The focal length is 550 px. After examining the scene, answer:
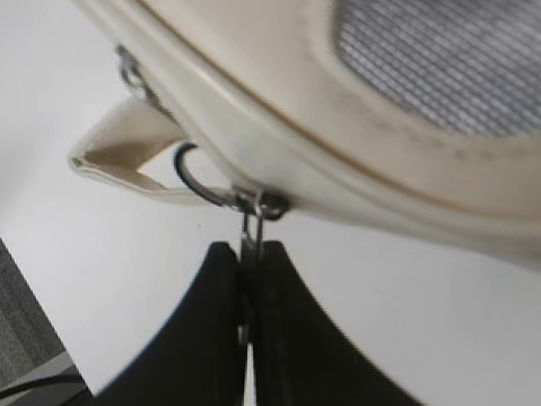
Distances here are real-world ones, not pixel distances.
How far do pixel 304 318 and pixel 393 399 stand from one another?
0.075ft

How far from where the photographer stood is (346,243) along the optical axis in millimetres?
195

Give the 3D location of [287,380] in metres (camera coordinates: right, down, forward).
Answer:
(0.002, 0.022, 0.072)

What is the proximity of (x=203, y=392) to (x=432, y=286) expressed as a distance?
12.7 centimetres

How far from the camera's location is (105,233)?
24.9cm

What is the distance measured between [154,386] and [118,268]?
18.2 cm

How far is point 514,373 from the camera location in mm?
171

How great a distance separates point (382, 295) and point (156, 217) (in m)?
0.10

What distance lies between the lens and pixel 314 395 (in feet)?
0.23

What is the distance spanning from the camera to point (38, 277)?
10.61 inches

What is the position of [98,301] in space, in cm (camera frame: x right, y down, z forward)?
(-7.7, 4.4, 25.0)

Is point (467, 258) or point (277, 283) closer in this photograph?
point (277, 283)

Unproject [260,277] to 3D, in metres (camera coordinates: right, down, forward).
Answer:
(-0.002, 0.014, 0.102)

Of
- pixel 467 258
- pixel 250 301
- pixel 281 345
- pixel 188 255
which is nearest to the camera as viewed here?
pixel 281 345

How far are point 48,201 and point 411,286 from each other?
0.580 ft

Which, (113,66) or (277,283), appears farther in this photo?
(113,66)

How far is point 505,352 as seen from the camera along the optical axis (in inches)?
6.77

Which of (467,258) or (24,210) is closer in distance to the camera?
(467,258)

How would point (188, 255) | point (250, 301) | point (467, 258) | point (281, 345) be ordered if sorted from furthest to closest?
1. point (188, 255)
2. point (467, 258)
3. point (250, 301)
4. point (281, 345)

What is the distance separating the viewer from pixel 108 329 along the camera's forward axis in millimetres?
247

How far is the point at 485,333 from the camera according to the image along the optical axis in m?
0.17

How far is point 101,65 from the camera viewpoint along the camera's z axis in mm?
251
